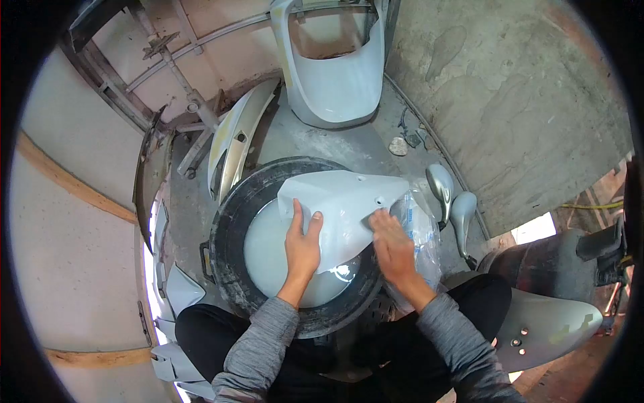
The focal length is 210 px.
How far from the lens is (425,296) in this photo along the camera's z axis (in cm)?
32.9

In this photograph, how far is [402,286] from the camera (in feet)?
1.117

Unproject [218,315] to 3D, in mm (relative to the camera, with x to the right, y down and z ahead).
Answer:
(-197, 196, 303)

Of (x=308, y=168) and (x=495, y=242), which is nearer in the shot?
(x=308, y=168)

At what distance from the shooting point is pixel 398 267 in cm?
34.3

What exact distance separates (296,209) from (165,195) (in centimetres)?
87.8

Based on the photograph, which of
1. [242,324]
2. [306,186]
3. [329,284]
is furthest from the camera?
[329,284]

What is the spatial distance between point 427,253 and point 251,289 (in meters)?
0.508

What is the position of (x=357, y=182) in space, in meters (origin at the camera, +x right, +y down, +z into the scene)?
(0.071, -0.057, 0.465)

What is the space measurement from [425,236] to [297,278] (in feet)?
1.197

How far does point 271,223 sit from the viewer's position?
0.615 m

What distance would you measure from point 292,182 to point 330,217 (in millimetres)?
145

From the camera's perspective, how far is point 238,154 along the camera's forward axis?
67.2 centimetres

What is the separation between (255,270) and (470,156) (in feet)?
2.851

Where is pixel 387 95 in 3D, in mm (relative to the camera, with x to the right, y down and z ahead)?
(325, -591, 932)

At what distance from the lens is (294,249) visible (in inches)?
14.23

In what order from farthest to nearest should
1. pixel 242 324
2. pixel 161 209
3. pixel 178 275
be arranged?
1. pixel 161 209
2. pixel 178 275
3. pixel 242 324

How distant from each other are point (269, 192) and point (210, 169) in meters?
0.294

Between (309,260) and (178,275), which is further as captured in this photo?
(178,275)

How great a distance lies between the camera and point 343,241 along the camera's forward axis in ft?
1.219

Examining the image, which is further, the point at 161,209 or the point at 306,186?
the point at 161,209

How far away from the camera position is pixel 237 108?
71.0cm

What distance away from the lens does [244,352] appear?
247mm
